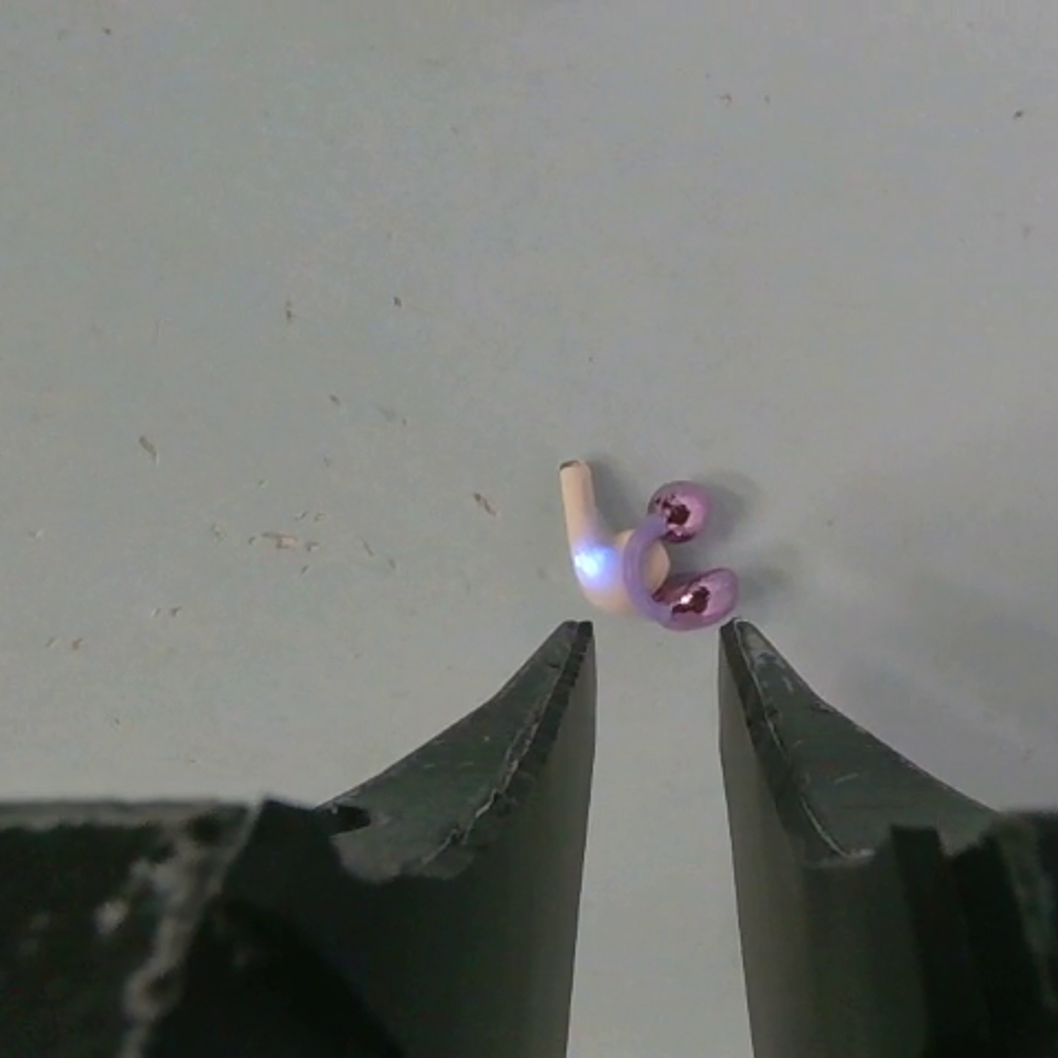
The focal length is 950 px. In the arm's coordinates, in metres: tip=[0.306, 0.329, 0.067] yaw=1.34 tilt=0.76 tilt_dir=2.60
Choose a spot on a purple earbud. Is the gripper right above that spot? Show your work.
Purple earbud: at (695, 602)
Spot straight below the gripper: (598, 587)
Offset right in the picture: about 0.018 m
Offset up in the picture: about -0.004 m
Picture right, in the arm's axes = (cos(yaw), sin(yaw)) = (cos(1.34), sin(1.34)) = (0.229, 0.973)
Picture up, in the arm's axes = (-sin(yaw), cos(yaw)) = (-0.973, 0.229)
Move = offset right * picture right + offset up * picture up = 0.018 * (0.229, 0.973) + (-0.004) * (-0.973, 0.229) = (0.008, 0.017) m
Target = tip + move = (0.306, 0.329) + (0.008, 0.017) = (0.314, 0.346) m
Distance to move = sqrt(0.008^2 + 0.017^2) = 0.019 m
Lined up (within 0.02 m)? 0.019 < 0.02, so yes
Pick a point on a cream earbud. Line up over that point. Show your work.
Cream earbud: at (600, 545)
Spot straight below the gripper: (598, 587)
Offset right in the picture: about 0.000 m
Offset up in the picture: about 0.007 m
Picture right, in the arm's axes = (cos(yaw), sin(yaw)) = (cos(1.34), sin(1.34)) = (0.229, 0.973)
Picture up, in the arm's axes = (-sin(yaw), cos(yaw)) = (-0.973, 0.229)
Move = offset right * picture right + offset up * picture up = 0.000 * (0.229, 0.973) + 0.007 * (-0.973, 0.229) = (-0.007, 0.002) m
Target = tip + move = (0.306, 0.329) + (-0.007, 0.002) = (0.299, 0.331) m
Distance to move = sqrt((-0.007)^2 + 0.002^2) = 0.007 m
Lined up before moving (within 0.02 m)? 0.007 < 0.02, so yes
